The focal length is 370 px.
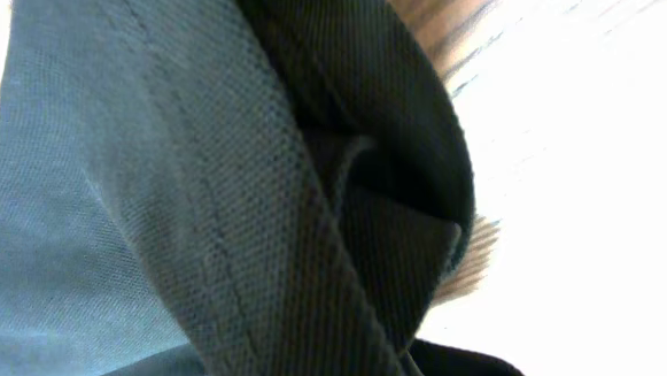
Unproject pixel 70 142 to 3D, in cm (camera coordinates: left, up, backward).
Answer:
(7.5, 1.3, -10.7)

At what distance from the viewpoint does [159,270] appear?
79 millimetres

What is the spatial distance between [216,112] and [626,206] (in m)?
0.094

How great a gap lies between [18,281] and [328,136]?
0.466 feet

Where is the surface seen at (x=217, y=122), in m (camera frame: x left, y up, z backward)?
(0.022, 0.012, -0.071)

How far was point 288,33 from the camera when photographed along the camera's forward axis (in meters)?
0.071

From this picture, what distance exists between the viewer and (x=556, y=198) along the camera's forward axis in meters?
0.088

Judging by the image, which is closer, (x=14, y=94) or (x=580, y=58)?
(x=580, y=58)

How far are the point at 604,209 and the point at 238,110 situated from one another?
0.284 ft

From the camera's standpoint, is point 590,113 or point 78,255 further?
point 78,255

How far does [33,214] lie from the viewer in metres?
0.128

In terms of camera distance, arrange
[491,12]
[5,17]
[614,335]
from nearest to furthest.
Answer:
1. [491,12]
2. [5,17]
3. [614,335]

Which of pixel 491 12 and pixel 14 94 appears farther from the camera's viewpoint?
pixel 14 94

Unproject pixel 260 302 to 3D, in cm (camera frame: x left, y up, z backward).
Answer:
(1.3, -2.0, -6.5)

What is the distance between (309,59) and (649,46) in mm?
61

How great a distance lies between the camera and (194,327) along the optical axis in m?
0.072

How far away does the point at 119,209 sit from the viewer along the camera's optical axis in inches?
3.53

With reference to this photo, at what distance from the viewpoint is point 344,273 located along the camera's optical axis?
6.2 cm

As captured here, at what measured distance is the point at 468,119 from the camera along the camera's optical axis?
8.0 centimetres

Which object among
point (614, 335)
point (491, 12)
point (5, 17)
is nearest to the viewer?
point (491, 12)

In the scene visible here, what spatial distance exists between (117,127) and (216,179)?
3.8 cm

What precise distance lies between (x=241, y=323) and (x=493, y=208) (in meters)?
0.065

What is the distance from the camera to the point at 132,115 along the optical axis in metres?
0.084
